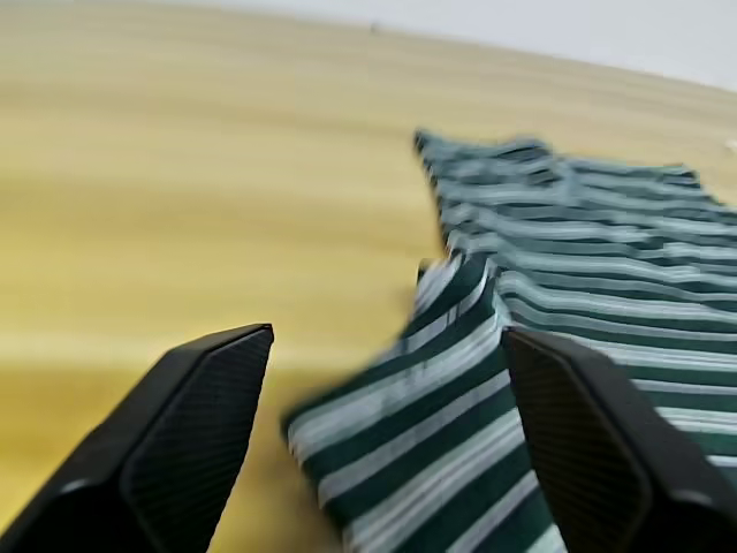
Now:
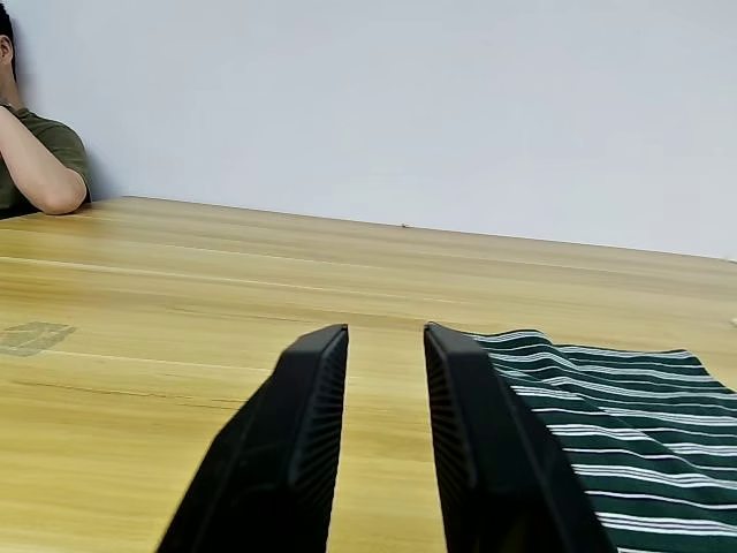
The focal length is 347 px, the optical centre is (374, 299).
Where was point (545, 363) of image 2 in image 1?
[545, 173]
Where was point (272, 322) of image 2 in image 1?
[229, 124]
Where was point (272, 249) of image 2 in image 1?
[214, 42]
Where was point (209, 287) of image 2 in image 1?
[138, 83]
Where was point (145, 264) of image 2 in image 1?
[50, 57]
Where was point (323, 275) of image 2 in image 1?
[285, 76]
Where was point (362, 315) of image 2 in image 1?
[339, 121]
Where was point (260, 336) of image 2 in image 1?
[217, 140]
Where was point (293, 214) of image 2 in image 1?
[235, 3]
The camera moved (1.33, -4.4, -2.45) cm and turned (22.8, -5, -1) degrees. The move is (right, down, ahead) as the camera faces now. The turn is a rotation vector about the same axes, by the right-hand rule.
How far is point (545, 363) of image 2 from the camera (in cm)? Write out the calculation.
Match in image 1: (545, 173)
Lens distortion: small
With the camera's turn undone = (545, 173) rotated by (-22.8, 5, 1) degrees = (574, 317)
Disparity in y = 317 − 363 = -46 px
Pixels from centre = 317 − 299 = 18 px
Depth = (focal length × move down − pixels from centre × move ahead) / disparity = (347 × (-4.4) − 18 × (-2.45)) / (-46) = (-1526.8 − (-44.1)) / (-46) = -1482.7 / (-46) = 32.2 cm
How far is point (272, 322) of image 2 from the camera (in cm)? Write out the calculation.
Match in image 1: (229, 124)
Lens distortion: small
With the camera's turn undone = (229, 124) rotated by (-22.8, 5, 1) degrees = (278, 276)
Disparity in y = 276 − 322 = -46 px
Pixels from centre = 276 − 299 = -23 px
Depth = (focal length × move down − pixels from centre × move ahead) / disparity = (347 × (-4.4) − (-23) × (-2.45)) / (-46) = (-1526.8 − 56.35) / (-46) = -1583.15 / (-46) = 34.4 cm
